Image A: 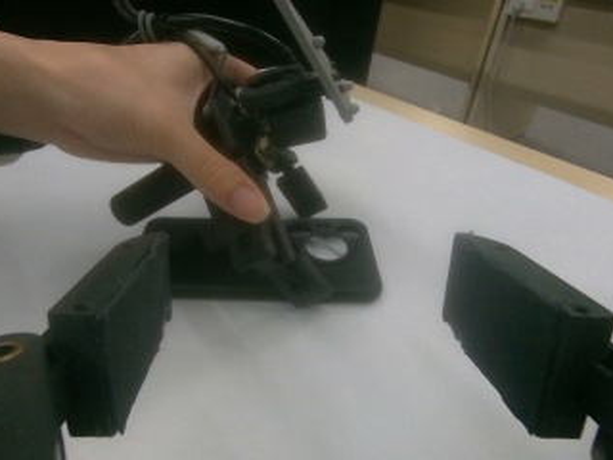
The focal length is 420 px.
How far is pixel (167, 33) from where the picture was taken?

22.0cm

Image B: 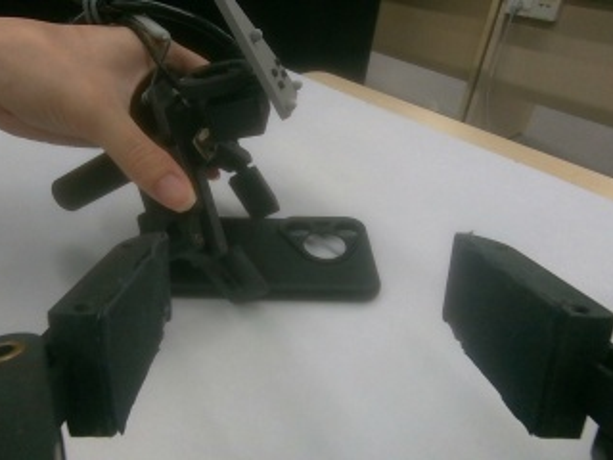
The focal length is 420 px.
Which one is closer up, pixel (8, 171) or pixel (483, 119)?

pixel (8, 171)

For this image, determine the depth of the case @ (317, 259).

28.0cm

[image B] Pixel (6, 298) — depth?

24.4cm

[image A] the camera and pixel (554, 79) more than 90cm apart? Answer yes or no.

yes

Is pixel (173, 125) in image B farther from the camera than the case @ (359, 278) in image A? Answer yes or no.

no

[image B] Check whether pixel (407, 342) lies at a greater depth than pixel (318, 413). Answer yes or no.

yes

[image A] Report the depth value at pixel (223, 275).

26.9cm

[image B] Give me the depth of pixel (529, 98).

159.3cm

